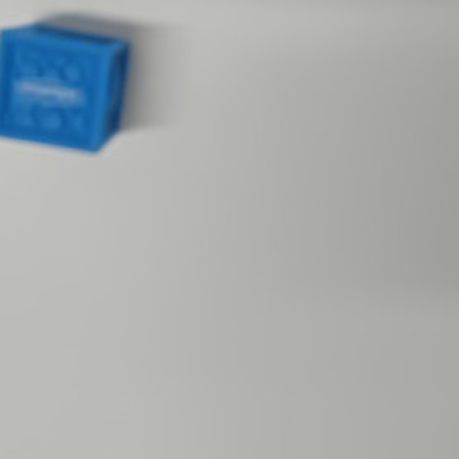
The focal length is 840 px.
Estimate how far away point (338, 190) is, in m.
0.473
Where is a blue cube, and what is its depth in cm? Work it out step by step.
Location: (62, 78)
Opposite edges: (49, 144), (67, 31)
Apparent span = √((67 - 49)² + (144 - 31)²) = 114 px
Real span ≈ 5.7 cm
Distance = focal length × real span / apparent span = 840 × 5.7 / 114 = 42.0 cm
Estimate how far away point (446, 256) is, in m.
0.480
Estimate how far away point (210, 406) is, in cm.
49.9
